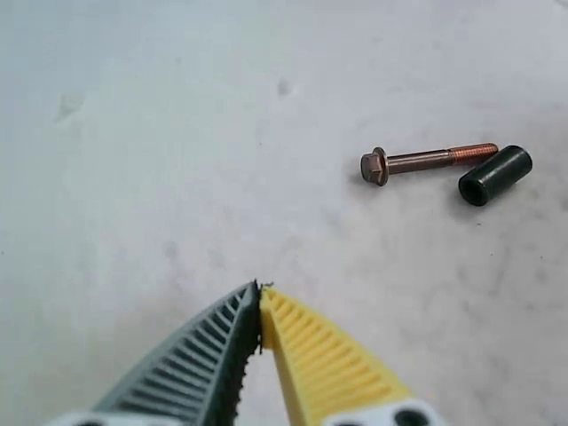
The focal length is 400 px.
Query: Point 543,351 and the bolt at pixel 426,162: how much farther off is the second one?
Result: 0.047 m
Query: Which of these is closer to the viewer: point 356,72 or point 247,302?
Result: Point 247,302
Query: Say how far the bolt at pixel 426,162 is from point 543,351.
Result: 0.104 m
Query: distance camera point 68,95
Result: 0.274 m
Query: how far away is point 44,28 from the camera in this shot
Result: 0.323 m
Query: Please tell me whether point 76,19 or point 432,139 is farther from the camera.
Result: Point 76,19
